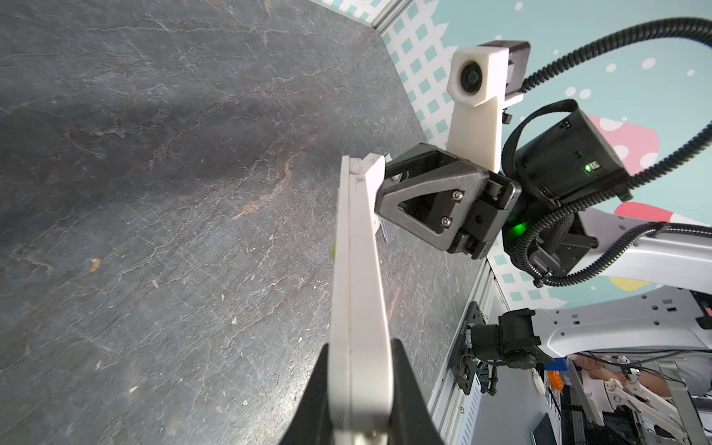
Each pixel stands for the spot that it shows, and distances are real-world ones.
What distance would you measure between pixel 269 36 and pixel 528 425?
97.7cm

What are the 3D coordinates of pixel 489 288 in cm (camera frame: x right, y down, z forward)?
(37.4, 19.9, 72.0)

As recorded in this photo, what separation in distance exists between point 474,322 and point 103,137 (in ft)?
2.200

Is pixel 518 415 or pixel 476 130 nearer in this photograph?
pixel 476 130

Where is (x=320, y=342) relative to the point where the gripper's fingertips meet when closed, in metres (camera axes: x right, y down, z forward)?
(-0.047, 0.091, 0.202)

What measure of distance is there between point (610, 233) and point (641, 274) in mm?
63

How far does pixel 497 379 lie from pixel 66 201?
72.0 centimetres

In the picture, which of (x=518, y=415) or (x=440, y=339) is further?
(x=518, y=415)

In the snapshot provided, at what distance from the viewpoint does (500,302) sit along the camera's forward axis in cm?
74.5

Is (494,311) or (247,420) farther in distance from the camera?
(494,311)

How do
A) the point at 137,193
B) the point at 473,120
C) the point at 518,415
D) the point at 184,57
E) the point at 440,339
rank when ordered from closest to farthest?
the point at 473,120
the point at 137,193
the point at 184,57
the point at 440,339
the point at 518,415

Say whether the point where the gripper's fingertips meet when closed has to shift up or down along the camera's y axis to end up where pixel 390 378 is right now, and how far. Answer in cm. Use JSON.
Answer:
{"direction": "up", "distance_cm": 1.7}

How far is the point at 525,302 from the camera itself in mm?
761

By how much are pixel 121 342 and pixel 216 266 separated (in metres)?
0.080

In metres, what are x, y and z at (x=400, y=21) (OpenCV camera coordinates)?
(0.116, -0.523, 0.717)

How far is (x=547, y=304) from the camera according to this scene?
72.8 centimetres

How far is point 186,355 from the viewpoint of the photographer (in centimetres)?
20.7

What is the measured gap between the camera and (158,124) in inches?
9.54

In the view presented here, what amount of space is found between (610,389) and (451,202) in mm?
1460

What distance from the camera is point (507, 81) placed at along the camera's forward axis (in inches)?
6.60

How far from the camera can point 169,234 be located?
0.732 feet

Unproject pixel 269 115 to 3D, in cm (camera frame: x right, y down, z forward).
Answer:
(-12.6, -12.8, 34.2)

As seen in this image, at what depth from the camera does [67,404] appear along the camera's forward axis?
16.0cm

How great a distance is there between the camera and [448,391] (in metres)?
0.446

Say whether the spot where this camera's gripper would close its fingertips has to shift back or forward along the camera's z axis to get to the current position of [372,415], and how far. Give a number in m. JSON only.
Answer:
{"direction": "back", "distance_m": 0.039}

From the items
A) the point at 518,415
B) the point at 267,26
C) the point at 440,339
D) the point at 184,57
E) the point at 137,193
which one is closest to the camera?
the point at 137,193

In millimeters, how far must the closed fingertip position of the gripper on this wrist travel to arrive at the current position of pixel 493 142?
166
